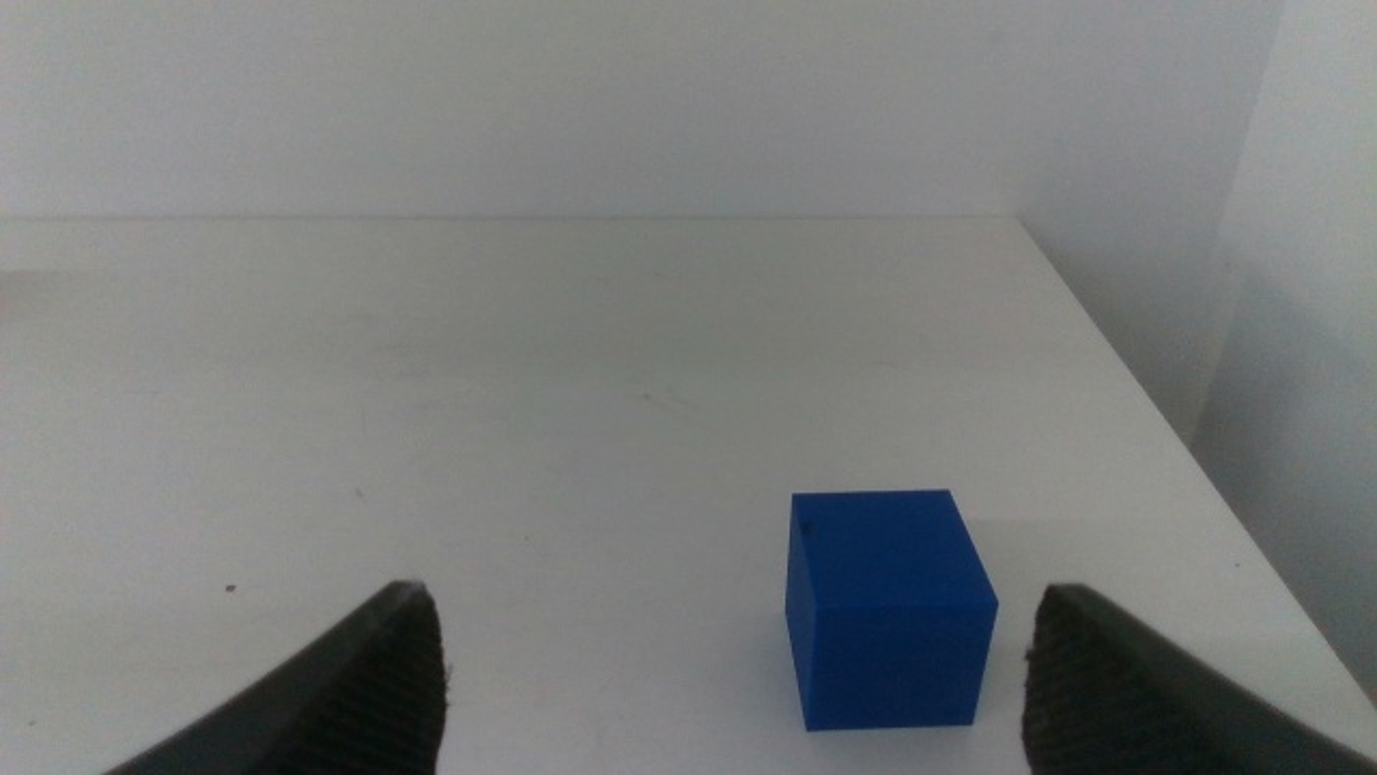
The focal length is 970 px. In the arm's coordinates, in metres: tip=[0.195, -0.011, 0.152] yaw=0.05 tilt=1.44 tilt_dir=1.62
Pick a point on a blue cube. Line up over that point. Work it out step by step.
Blue cube: pixel (889, 616)
Going straight down, the gripper lands: below the picture
Offset right in the picture ≈ 0.046 m
Offset up in the picture ≈ 0.112 m
Picture right, in the arm's axes = (cos(yaw), sin(yaw)) = (cos(0.05), sin(0.05)) = (0.999, 0.050)
Picture up, in the arm's axes = (-sin(yaw), cos(yaw)) = (-0.050, 0.999)
Move = offset right · picture right + offset up · picture up = 0.046 · (0.999, 0.050) + 0.112 · (-0.050, 0.999) = (0.040, 0.114) m
New position = tip + move = (0.195, -0.011) + (0.040, 0.114) = (0.235, 0.103) m
Length of the move = √(0.040² + 0.114²) = 0.121 m
Lined up before the move (within 0.02 m)? 0.121 ≥ 0.02, so no
